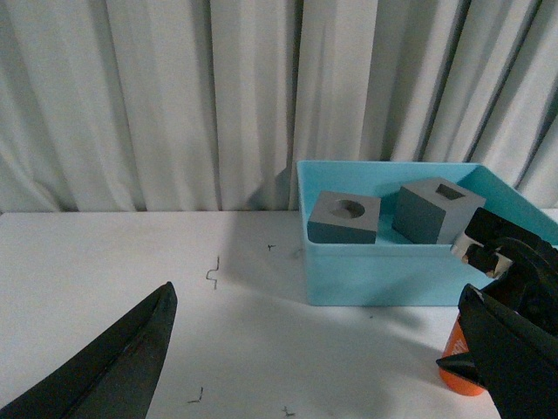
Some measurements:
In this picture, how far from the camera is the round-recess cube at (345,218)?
45.5 centimeters
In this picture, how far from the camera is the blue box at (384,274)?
40.3 centimeters
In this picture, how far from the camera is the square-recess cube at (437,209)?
49.1 centimeters
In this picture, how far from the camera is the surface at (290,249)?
54.0 centimeters
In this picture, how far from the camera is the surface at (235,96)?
50.5 centimeters
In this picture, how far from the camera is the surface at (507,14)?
46.3 centimeters
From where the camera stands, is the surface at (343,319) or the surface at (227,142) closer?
the surface at (343,319)
